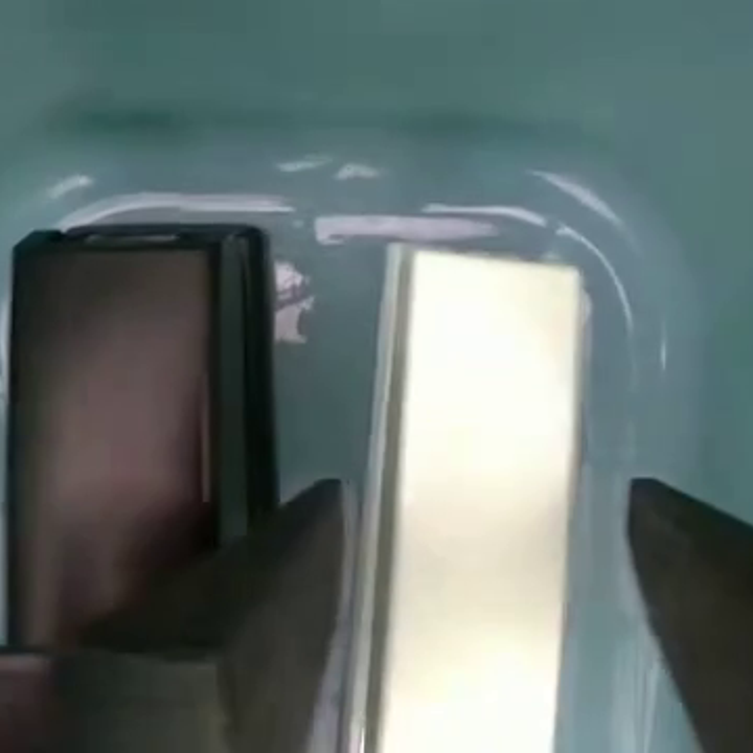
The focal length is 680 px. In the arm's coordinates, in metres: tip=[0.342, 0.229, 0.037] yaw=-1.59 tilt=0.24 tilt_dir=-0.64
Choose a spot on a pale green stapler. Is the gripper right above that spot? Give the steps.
Pale green stapler: at (477, 503)
Where the gripper would land: (482, 501)
Gap right in the image: about -0.003 m
Gap up in the image: about 0.003 m
Image right, in the arm's axes = (cos(yaw), sin(yaw)) = (cos(-1.59), sin(-1.59)) = (-0.019, -1.000)
Image up, in the arm's axes = (-sin(yaw), cos(yaw)) = (1.000, -0.019)
Move = gap right * image right + gap up * image up = -0.003 * (-0.019, -1.000) + 0.003 * (1.000, -0.019) = (0.003, 0.003) m
New position = tip + move = (0.342, 0.229) + (0.003, 0.003) = (0.345, 0.232) m
Distance to move = sqrt(0.003^2 + 0.003^2) = 0.004 m
Lined up (within 0.02 m)? 0.004 < 0.02, so yes
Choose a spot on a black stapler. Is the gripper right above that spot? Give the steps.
Black stapler: at (124, 427)
Where the gripper would land: (482, 501)
Gap right in the image: about -0.053 m
Gap up in the image: about 0.015 m
Image right, in the arm's axes = (cos(yaw), sin(yaw)) = (cos(-1.59), sin(-1.59)) = (-0.019, -1.000)
Image up, in the arm's axes = (-sin(yaw), cos(yaw)) = (1.000, -0.019)
Move = gap right * image right + gap up * image up = -0.053 * (-0.019, -1.000) + 0.015 * (1.000, -0.019) = (0.016, 0.053) m
New position = tip + move = (0.342, 0.229) + (0.016, 0.053) = (0.358, 0.282) m
Distance to move = sqrt(0.016^2 + 0.053^2) = 0.055 m
Lined up (within 0.02 m)? 0.055 >= 0.02, so no
